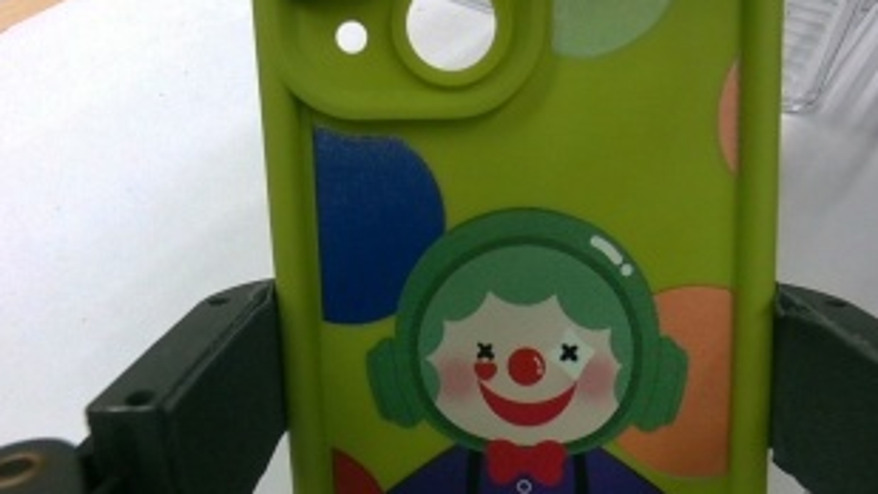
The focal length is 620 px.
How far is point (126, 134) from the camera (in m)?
0.262
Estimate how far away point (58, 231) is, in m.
0.229
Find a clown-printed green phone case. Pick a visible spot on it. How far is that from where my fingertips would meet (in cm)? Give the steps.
Where the fingertips would meet: pixel (522, 308), depth ≈ 11.2 cm
Clown-printed green phone case: pixel (521, 83), depth ≈ 8.2 cm
Ahead = object depth - fingertip depth = 8.2 - 11.2 = -3.0 cm
Right of the fingertips ≈ -0.3 cm
Down from the fingertips ≈ -3.2 cm
Straight-line distance = √(ahead² + right² + down²) = √((-3.0)² + (-0.3)² + (-3.2)²) = 4.4 cm
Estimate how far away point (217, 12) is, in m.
0.321
